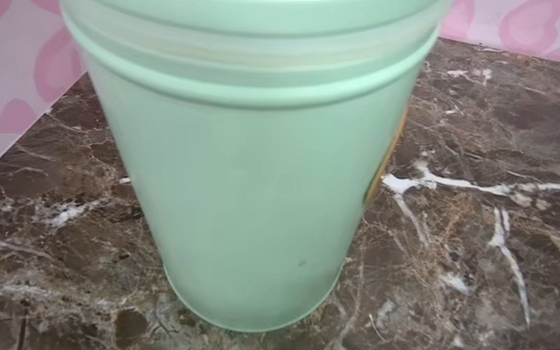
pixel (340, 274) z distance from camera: 0.197 metres
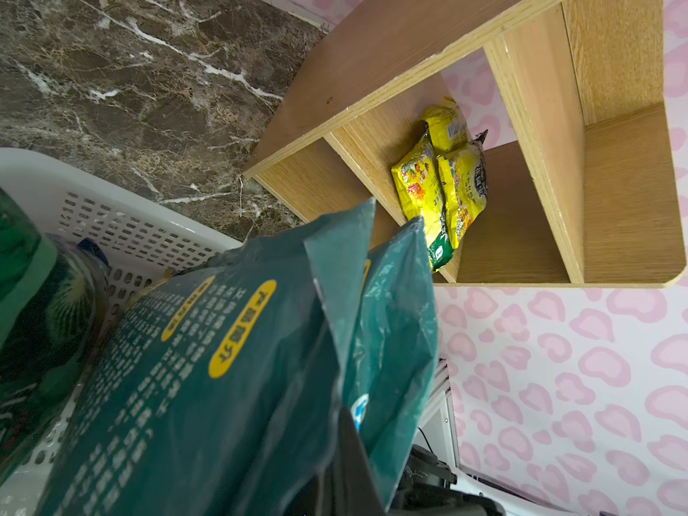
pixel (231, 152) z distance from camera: 0.387 metres
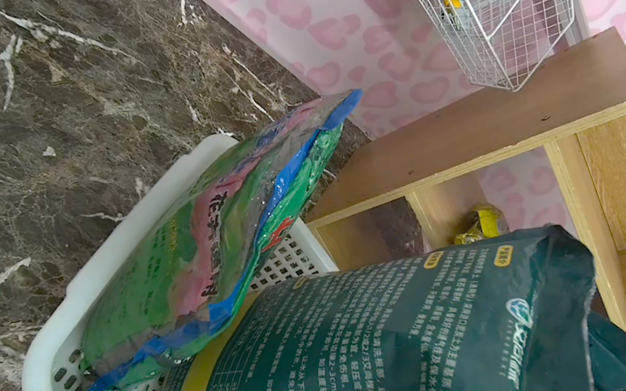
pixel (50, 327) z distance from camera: 0.235 metres
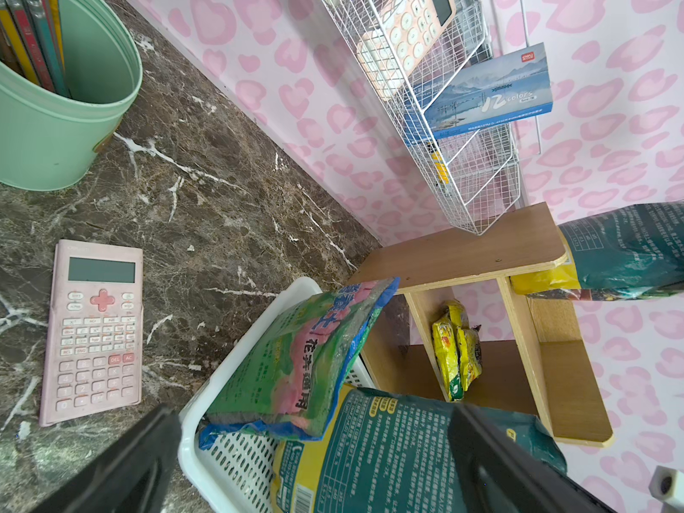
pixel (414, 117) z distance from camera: 0.428 metres
